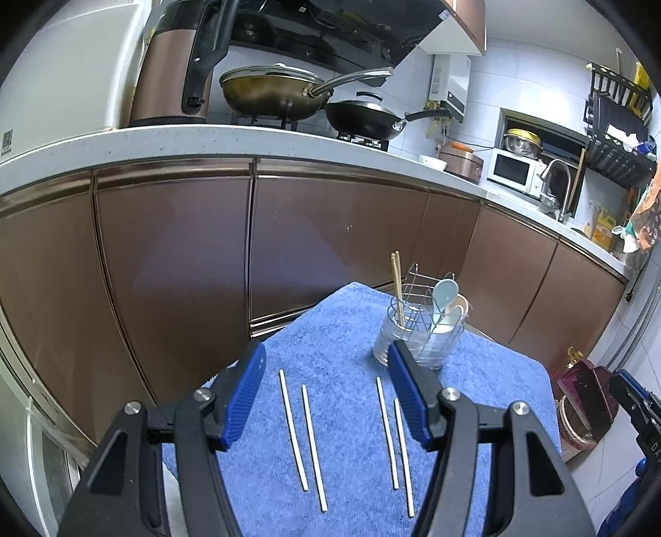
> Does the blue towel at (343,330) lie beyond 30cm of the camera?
Yes
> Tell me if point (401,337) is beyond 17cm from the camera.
Yes
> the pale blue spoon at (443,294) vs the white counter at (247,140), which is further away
The pale blue spoon
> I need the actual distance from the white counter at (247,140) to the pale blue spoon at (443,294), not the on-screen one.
39.8cm
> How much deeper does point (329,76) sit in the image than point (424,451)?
58.9cm
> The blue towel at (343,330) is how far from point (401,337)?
14.3cm
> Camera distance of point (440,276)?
108.4cm
